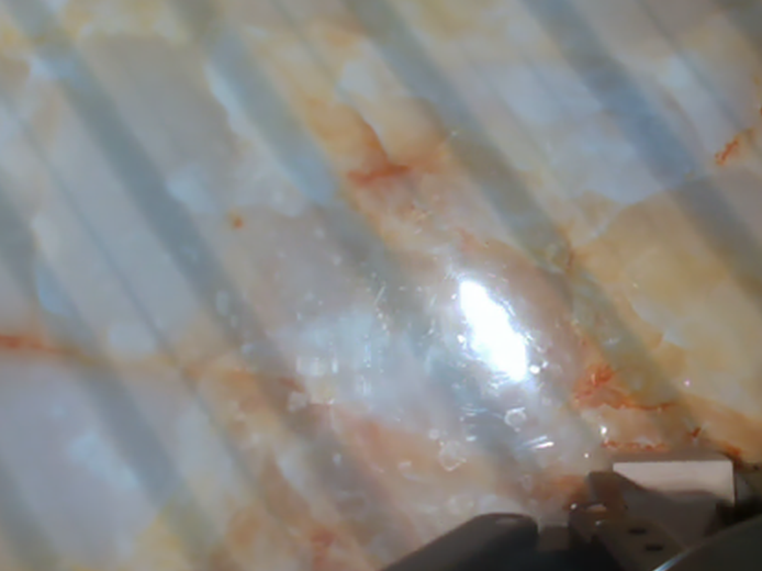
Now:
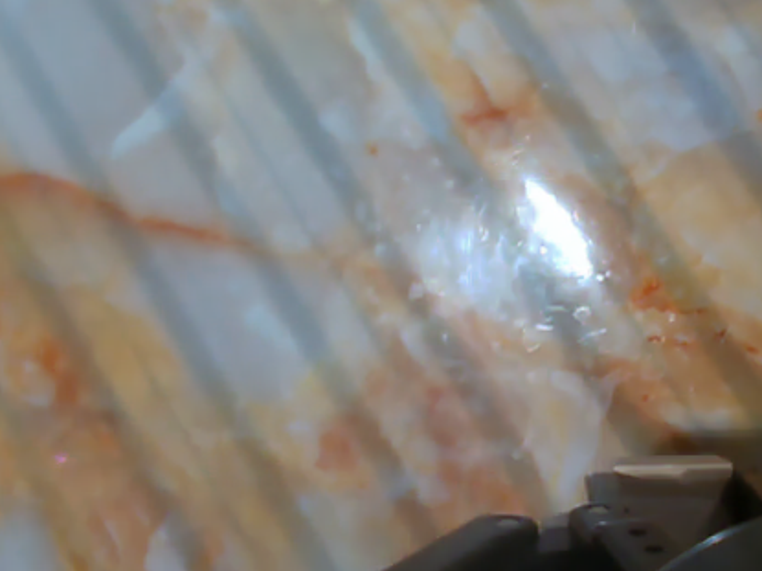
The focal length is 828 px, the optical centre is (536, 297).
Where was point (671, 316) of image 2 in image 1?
[628, 414]
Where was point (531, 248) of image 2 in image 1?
[446, 336]
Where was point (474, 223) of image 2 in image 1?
[371, 307]
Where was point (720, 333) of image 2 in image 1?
[693, 432]
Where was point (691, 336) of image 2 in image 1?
[656, 439]
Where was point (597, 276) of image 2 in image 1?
[531, 367]
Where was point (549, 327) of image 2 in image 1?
[474, 437]
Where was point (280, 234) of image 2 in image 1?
[116, 335]
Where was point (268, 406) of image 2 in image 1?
[100, 568]
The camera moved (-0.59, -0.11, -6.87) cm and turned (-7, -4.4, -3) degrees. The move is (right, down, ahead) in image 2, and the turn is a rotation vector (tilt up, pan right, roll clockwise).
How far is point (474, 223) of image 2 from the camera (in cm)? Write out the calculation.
Same point in image 1: (371, 307)
Lens distortion: small
Corrected for the turn = (371, 307) rotated by (7, 4.4, 3) degrees = (438, 199)
Disparity in x = 438 - 474 = -36 px
Pixels from centre = 438 - 536 = -98 px
Depth = (focal length · move right - pixels from centre · move ahead) / disparity = (828 · (-0.59) - (-98) · (-6.87)) / (-36) = (-488.52 - 673.26) / (-36) = -1161.78 / (-36) = 32.3 cm
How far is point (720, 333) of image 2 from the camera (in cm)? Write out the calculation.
Same point in image 1: (693, 432)
Lens distortion: small
Corrected for the turn = (693, 432) rotated by (7, 4.4, 3) degrees = (753, 341)
Disparity in x = 753 - 720 = 33 px
Pixels from centre = 753 - 536 = 217 px
Depth = (focal length · move right - pixels from centre · move ahead) / disparity = (828 · (-0.59) - 217 · (-6.87)) / 33 = (-488.52 - (-1490.79)) / 33 = 1002.27 / 33 = 30.4 cm
